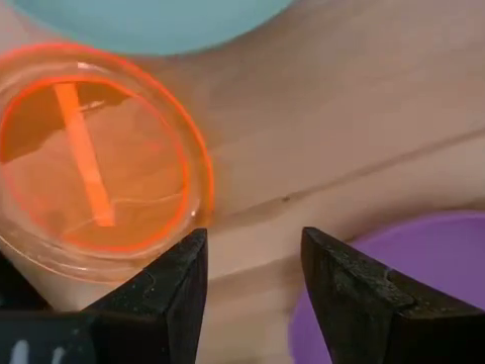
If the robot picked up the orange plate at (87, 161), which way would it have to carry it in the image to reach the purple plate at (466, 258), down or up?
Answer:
down
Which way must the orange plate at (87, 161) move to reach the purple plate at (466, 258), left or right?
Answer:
right
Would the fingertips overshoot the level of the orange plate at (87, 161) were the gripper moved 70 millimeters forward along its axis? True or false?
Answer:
False.
